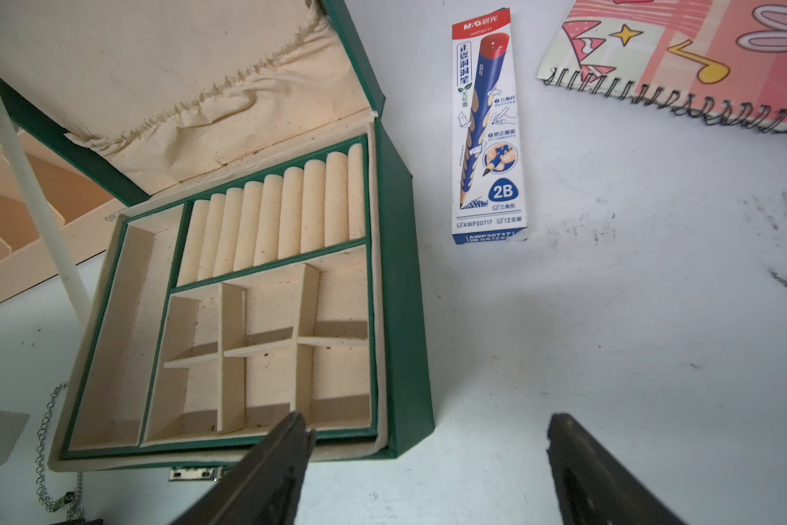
If this photo were cut into a left photo and a right photo, which one, left or right, would the lid seen at [176, 86] mostly be missing from?
Right.

With the camera looking straight north, which compass direction, east or west, leads from the lid seen at [176, 86] toward the notebook seen at [733, 62]?
East.

